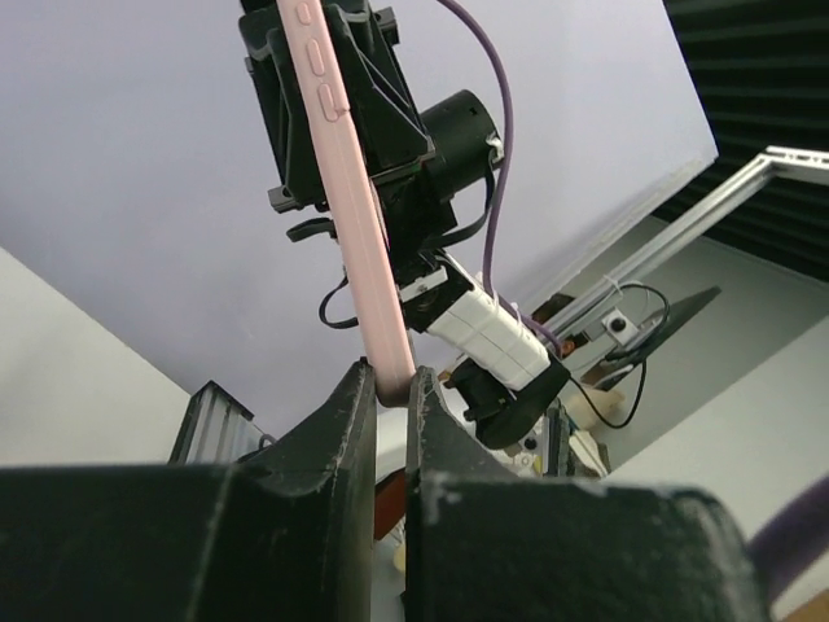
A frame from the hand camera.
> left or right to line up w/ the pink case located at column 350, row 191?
left
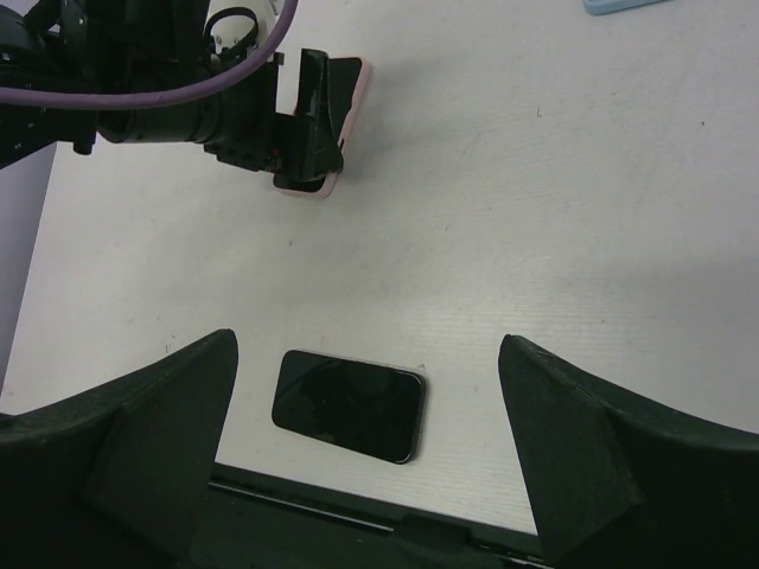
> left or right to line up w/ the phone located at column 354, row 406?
left
